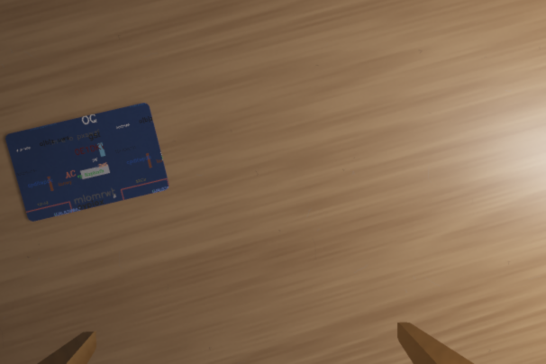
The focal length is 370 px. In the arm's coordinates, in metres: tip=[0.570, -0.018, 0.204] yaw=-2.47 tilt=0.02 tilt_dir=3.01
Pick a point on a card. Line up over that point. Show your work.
Card: pixel (87, 162)
Going straight down, the gripper lands at: (244, 229)
Error right in the picture ≈ -0.093 m
Error up in the picture ≈ 0.043 m
Picture right, in the arm's axes = (cos(yaw), sin(yaw)) = (cos(-2.47), sin(-2.47)) = (-0.783, -0.622)
Picture up, in the arm's axes = (-sin(yaw), cos(yaw)) = (0.622, -0.783)
Move = error right × picture right + error up × picture up = -0.093 × (-0.783, -0.622) + 0.043 × (0.622, -0.783) = (0.100, 0.024) m
New position = tip + move = (0.570, -0.018) + (0.100, 0.024) = (0.670, 0.006) m
Distance to move = √(0.100² + 0.024²) = 0.103 m
Lined up before the move (within 0.02 m)? 0.103 ≥ 0.02, so no
